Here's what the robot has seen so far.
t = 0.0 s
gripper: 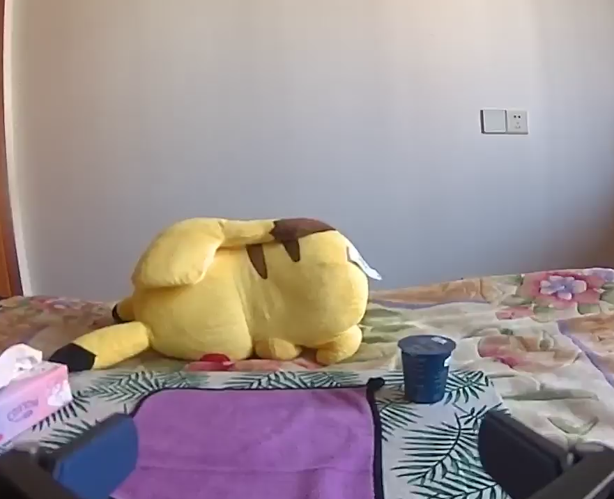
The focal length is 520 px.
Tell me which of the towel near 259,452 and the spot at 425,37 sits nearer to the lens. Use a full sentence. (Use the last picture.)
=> In the comparison between the towel near 259,452 and the spot at 425,37, the closer to the camera is the towel near 259,452.
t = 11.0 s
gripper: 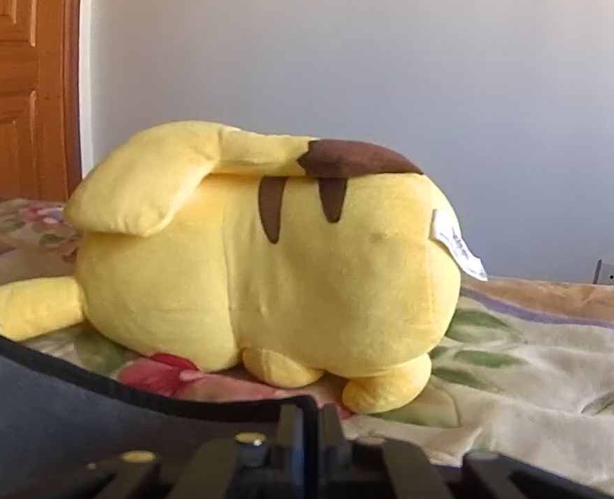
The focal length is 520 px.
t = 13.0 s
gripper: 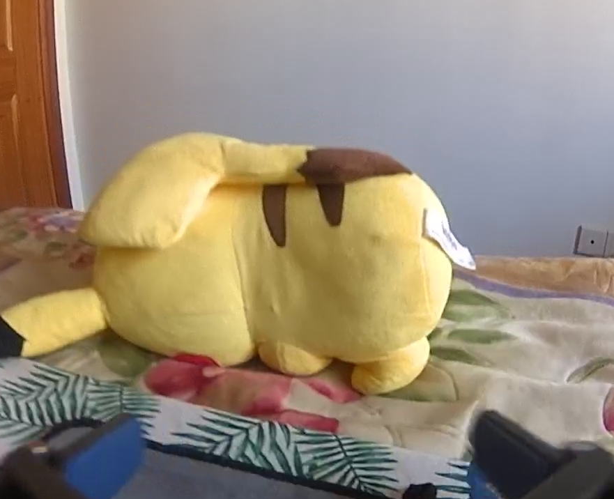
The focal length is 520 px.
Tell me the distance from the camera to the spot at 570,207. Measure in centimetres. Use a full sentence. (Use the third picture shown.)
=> The z-distance from the camera to the spot at 570,207 is 128.8 cm.
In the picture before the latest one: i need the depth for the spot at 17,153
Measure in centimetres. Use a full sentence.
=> The camera sees the spot at 17,153 at a depth of 147.0 cm.
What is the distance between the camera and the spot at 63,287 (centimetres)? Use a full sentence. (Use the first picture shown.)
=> The camera sees the spot at 63,287 at a depth of 192.1 cm.
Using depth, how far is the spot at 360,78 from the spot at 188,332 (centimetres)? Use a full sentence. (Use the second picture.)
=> Taking depth into account, the spot at 360,78 and the spot at 188,332 are 108.2 cm apart.
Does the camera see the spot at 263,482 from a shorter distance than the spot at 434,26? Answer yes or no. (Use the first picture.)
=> Yes
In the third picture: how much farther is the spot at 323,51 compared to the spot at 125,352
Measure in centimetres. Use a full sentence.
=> The depth of the spot at 323,51 minus the depth of the spot at 125,352 comes out to 86.1 cm.
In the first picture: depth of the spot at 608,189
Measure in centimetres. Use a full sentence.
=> The spot at 608,189 lies at roughly 162.4 cm from the camera.
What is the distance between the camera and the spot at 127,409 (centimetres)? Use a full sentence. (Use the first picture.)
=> Relative to the camera, the spot at 127,409 sits at a depth of 57.2 cm.
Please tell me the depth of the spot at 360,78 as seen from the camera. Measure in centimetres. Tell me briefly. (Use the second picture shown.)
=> The spot at 360,78 is at a depth of 134.4 cm.
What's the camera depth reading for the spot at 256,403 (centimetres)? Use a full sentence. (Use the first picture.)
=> From the lens, the spot at 256,403 is about 57.3 cm away.
